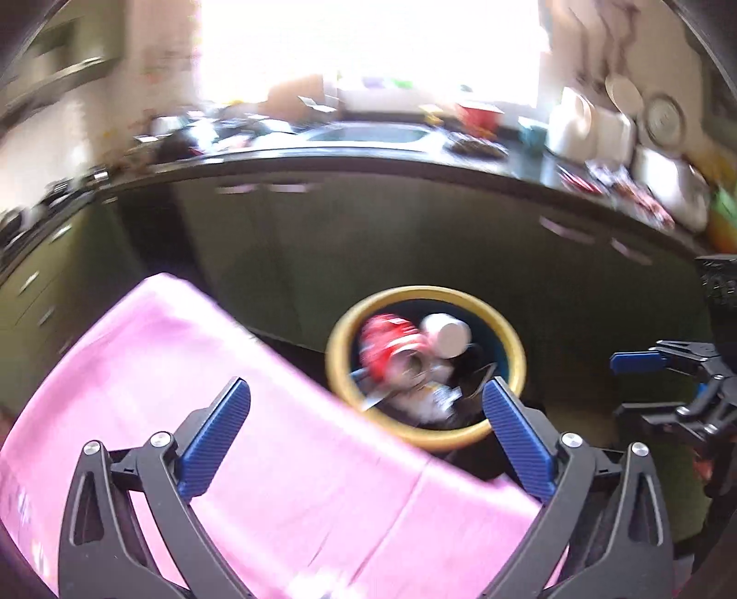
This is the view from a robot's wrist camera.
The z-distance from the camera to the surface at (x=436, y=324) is 0.35 meters.
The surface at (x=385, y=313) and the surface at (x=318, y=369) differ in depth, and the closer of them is the surface at (x=385, y=313).
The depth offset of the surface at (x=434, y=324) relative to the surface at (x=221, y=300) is -0.71 meters.
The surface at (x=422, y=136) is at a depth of 0.78 meters.
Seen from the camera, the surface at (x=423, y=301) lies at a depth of 0.40 meters.
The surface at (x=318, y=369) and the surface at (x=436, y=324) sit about 0.74 meters from each other.
